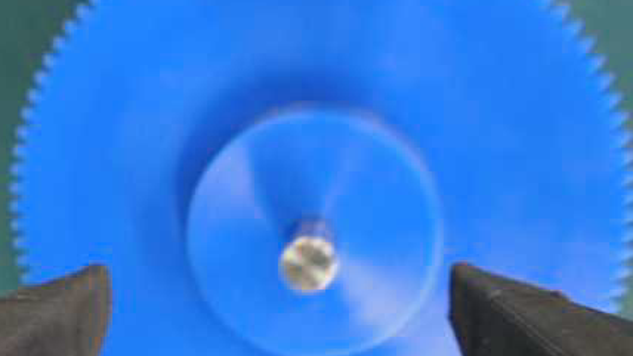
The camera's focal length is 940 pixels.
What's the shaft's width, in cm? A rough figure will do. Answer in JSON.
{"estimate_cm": 1}

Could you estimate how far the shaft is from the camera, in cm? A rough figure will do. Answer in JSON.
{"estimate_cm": 20}

